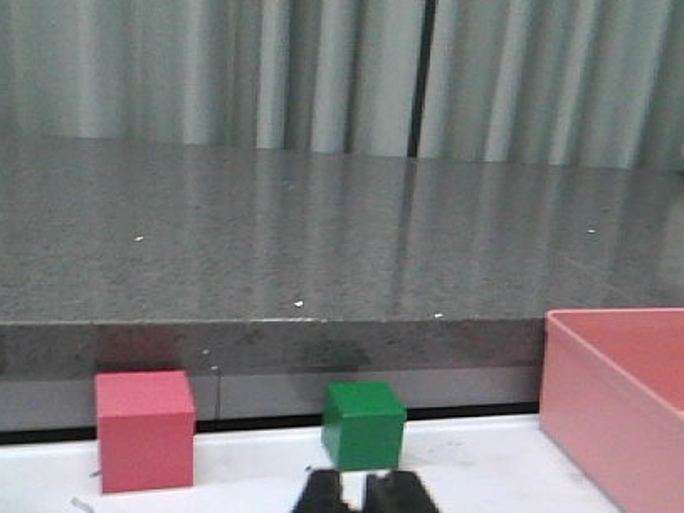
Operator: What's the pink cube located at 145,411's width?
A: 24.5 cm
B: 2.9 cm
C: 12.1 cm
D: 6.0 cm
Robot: D
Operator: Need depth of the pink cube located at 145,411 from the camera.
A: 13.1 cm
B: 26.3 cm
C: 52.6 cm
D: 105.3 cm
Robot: C
